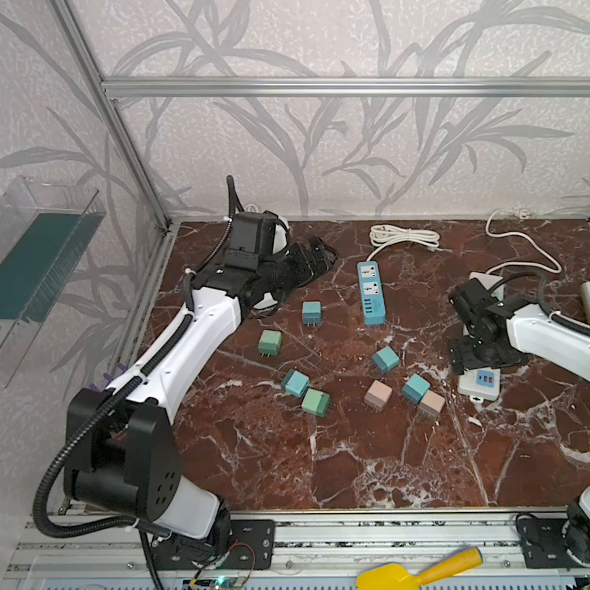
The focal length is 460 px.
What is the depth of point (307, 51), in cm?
93.6
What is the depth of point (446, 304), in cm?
107.1
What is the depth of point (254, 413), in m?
0.908
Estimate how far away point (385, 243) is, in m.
1.173
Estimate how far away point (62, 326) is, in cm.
88.3
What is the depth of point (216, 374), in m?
0.963
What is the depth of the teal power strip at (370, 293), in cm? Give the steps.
Edge pixels: (366, 260), (375, 326)
Physical size ≈ 16.7 cm
Size in the image = √((375 − 366)² + (326 − 260)²) = 67 px
Distance from the camera = focal length × physical size ÷ size in the image = 460 × 16.7 ÷ 67 = 114.7 cm
